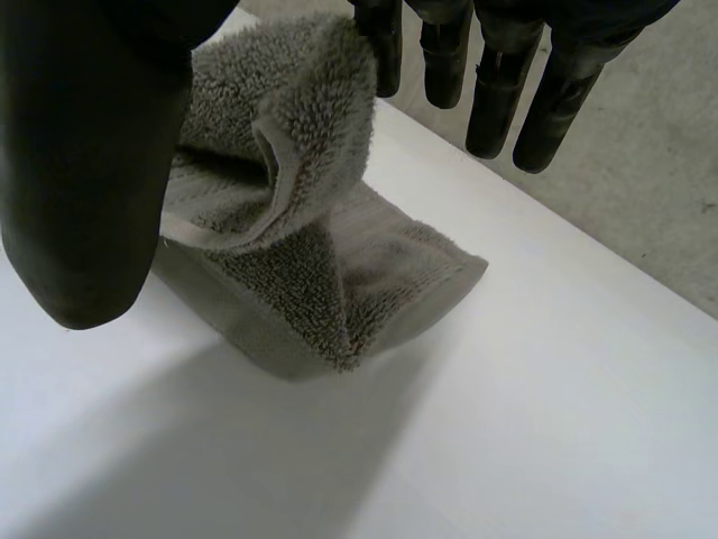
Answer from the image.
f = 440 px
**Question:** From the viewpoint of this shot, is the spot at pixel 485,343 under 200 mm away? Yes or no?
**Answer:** No.

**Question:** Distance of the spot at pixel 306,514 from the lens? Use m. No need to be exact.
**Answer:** Around 0.25 m.

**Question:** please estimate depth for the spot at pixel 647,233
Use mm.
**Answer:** Approximately 578 mm.

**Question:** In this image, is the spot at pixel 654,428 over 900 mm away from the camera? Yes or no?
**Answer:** No.

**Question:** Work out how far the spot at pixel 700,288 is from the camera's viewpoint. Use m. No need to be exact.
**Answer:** I'd estimate 0.57 m.

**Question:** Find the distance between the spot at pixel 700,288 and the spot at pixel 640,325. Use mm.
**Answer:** That's roughly 150 mm.

